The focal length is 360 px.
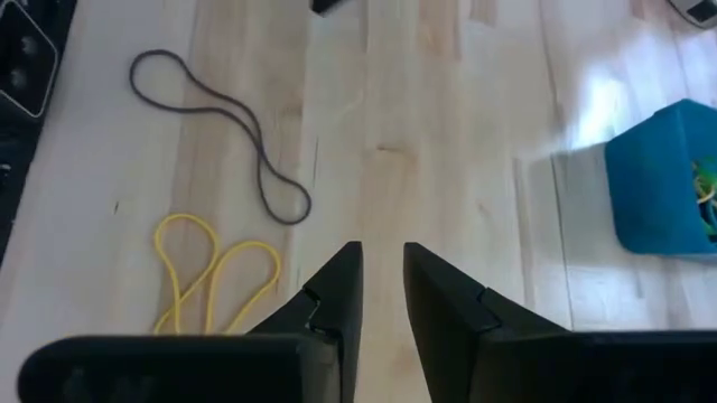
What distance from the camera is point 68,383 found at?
0.04 m

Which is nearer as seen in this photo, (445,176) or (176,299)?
(176,299)

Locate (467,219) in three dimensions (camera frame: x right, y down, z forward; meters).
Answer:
(0.083, 0.015, 0.274)

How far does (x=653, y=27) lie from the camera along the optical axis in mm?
431

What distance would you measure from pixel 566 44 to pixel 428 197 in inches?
9.64

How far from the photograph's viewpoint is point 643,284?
0.32m

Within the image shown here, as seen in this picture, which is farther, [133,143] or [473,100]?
[473,100]

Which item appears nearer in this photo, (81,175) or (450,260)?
(81,175)

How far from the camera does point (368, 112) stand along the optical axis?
0.878ft

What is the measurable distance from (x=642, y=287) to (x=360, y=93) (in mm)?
298

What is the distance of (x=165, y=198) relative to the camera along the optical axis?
20.8cm

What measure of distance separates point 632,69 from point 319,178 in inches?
15.03

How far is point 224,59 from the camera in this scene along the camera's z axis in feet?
0.79

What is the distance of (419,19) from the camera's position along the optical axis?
1.010ft

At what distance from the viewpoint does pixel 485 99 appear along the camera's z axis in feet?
1.02

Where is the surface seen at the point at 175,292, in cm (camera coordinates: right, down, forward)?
(-9.8, 5.0, 19.7)

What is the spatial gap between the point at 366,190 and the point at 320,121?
0.06 metres
